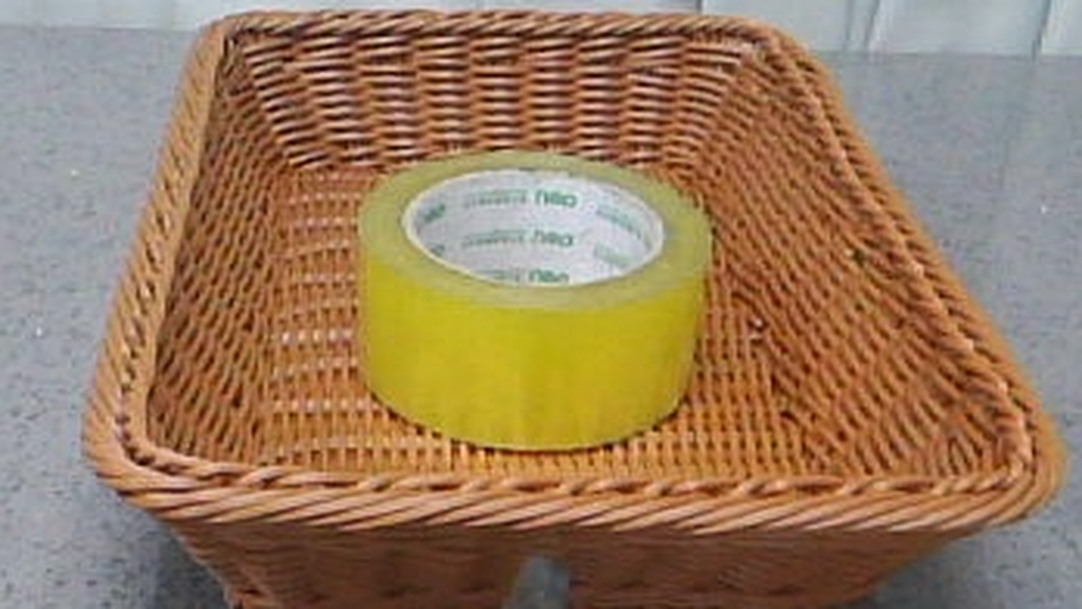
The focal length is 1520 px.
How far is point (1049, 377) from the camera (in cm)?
54.0
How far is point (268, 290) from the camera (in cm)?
53.8
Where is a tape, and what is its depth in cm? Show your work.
Location: (511, 355)
Endpoints: (362, 299), (701, 299)
Apparent span = 701 - 362 = 339 px
True span ≈ 10.3 cm
Depth = focal length × true span / apparent span = 1520 × 10.3 / 339 = 46.2 cm
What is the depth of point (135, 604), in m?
0.413
